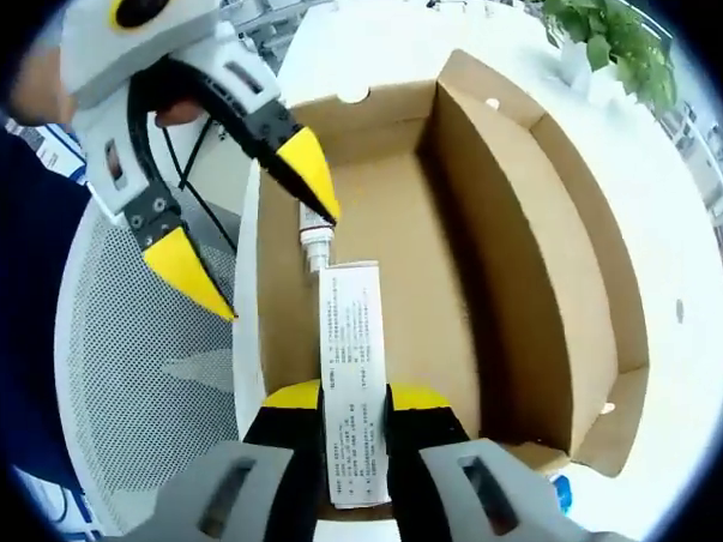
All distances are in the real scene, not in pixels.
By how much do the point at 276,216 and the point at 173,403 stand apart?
206mm

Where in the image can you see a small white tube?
(315, 241)

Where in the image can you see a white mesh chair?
(151, 350)

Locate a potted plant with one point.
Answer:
[606, 25]

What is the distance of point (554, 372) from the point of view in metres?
0.100

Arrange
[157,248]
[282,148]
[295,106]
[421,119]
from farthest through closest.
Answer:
[421,119]
[295,106]
[282,148]
[157,248]

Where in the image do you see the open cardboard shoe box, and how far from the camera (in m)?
(498, 265), 0.159 m

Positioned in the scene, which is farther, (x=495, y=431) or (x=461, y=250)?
(x=461, y=250)

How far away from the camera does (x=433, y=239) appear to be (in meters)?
0.215

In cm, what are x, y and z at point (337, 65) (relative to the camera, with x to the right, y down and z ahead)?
(-4.3, -39.5, 36.5)

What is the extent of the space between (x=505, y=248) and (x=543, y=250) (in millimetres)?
35

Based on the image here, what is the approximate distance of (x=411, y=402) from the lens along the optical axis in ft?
0.284

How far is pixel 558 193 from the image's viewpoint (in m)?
0.175

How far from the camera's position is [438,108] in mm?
187

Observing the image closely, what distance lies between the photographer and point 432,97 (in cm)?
18.4

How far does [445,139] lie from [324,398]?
8.68 inches

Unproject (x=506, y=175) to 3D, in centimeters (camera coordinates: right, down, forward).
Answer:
(8.9, -5.8, 12.9)

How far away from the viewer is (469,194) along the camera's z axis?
18.3 centimetres

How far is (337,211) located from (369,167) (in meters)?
0.149

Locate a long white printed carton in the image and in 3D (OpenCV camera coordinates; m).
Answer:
(351, 350), at (-0.004, 0.035, 0.106)

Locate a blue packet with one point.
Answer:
(560, 494)

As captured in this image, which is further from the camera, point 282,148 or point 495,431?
point 495,431

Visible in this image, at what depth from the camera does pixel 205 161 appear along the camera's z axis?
1.495 meters
